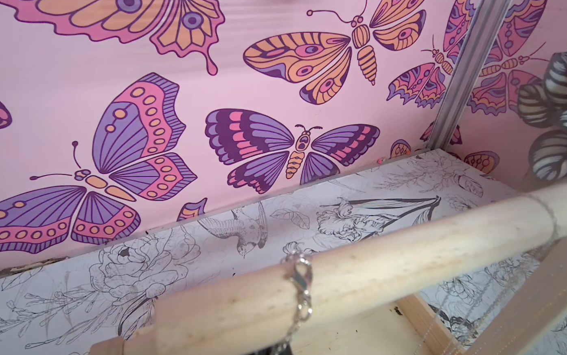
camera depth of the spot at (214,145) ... 0.422 metres
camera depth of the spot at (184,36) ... 0.333 metres
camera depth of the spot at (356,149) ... 0.590 metres
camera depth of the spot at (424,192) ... 0.533 metres
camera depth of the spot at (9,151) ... 0.297 metres
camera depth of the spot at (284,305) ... 0.068 metres
